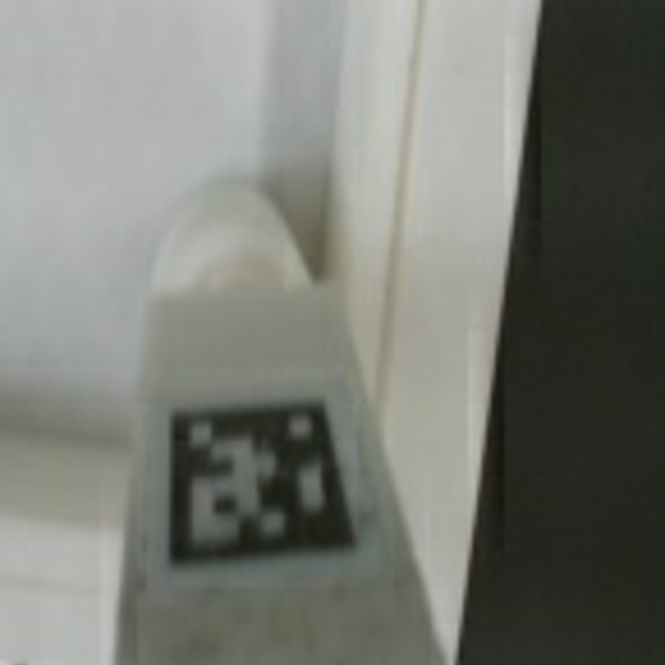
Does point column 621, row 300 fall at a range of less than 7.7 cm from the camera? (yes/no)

No.

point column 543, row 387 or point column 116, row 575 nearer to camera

Point column 116, row 575.

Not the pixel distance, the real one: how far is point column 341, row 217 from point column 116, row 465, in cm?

5.4 cm.

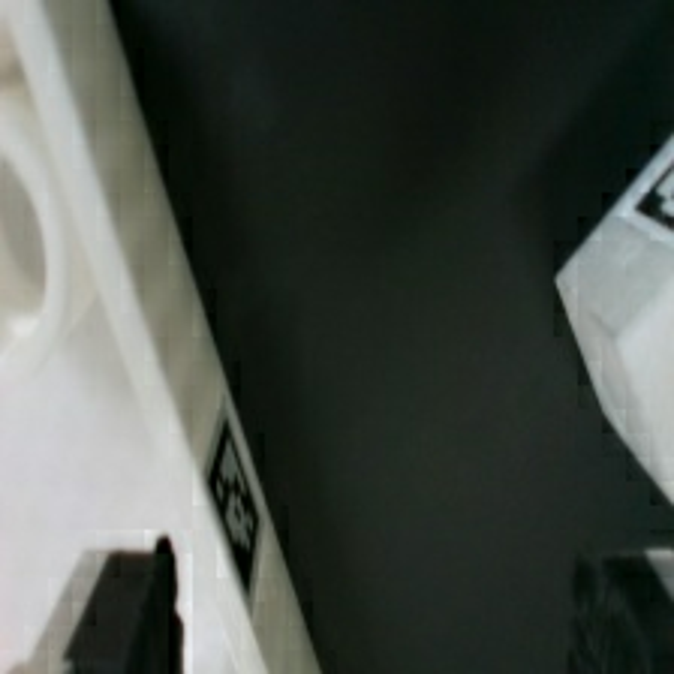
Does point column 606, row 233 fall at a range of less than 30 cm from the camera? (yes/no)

Yes.

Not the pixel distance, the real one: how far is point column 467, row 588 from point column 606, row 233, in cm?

7.3 cm.

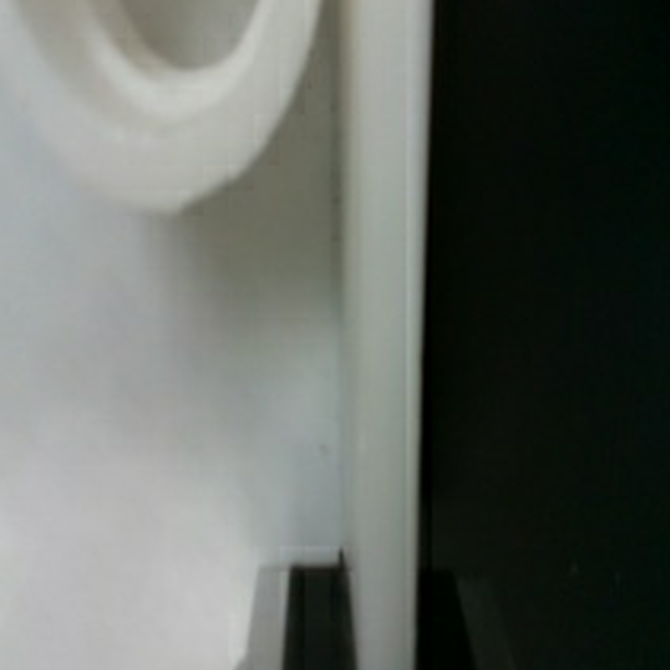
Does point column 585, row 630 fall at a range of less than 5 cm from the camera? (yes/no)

No.

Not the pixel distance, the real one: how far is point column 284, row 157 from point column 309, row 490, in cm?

2.8 cm.

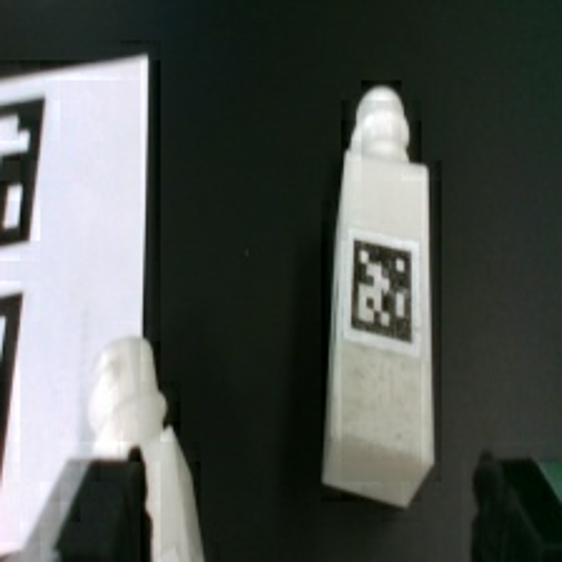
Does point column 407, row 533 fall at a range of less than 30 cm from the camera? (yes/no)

Yes.

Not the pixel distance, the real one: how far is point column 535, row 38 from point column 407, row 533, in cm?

17.0 cm.

